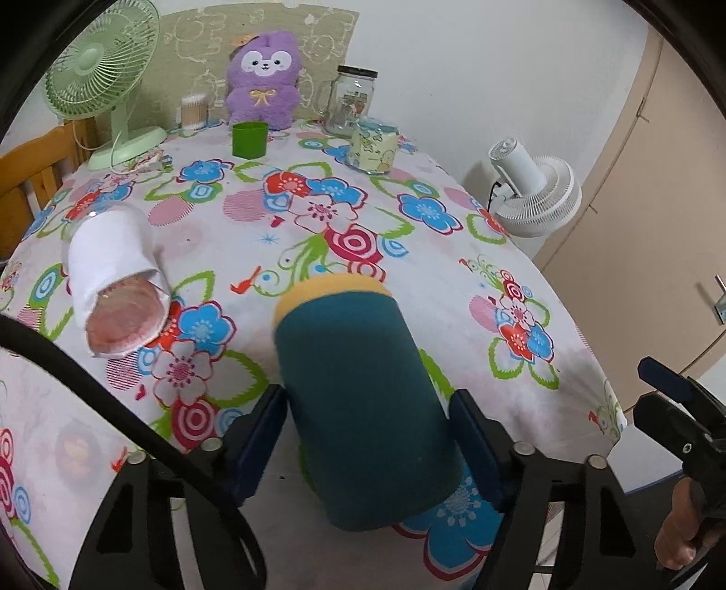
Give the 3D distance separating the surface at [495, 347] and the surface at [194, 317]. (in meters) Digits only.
0.217
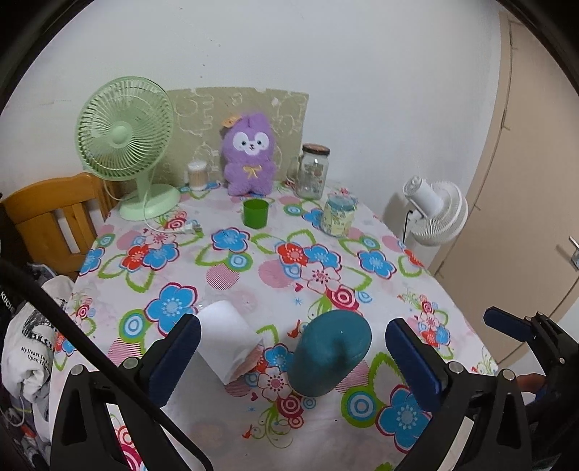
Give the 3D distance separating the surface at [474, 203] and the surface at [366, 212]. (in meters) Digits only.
0.899
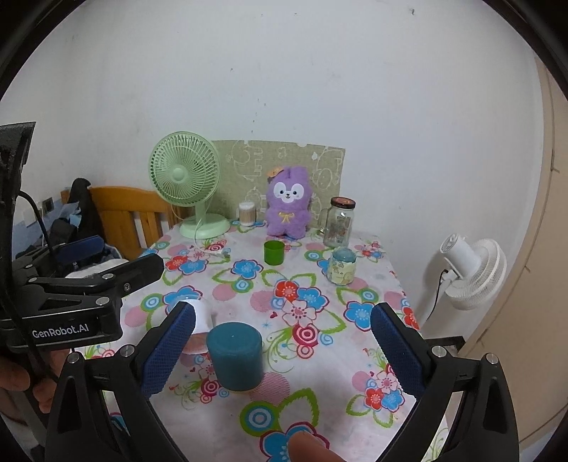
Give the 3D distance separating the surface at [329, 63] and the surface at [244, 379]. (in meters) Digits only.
0.786
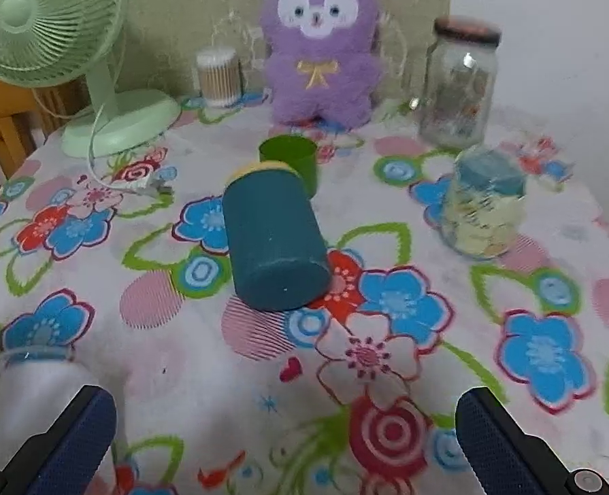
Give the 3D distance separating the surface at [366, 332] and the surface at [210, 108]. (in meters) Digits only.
0.401
